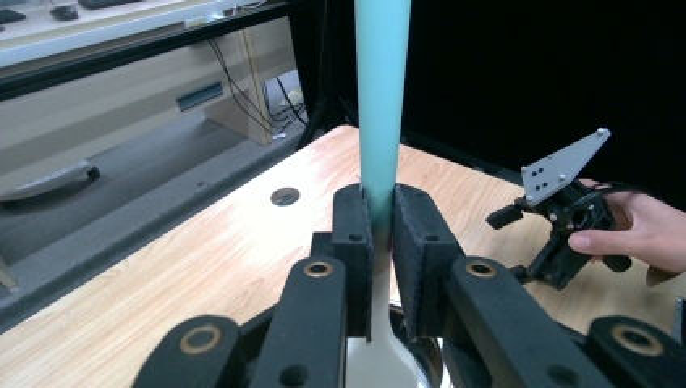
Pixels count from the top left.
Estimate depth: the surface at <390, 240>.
The surface at <390, 240> has a depth from the camera of 0.116 meters.
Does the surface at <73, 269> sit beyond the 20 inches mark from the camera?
Yes.
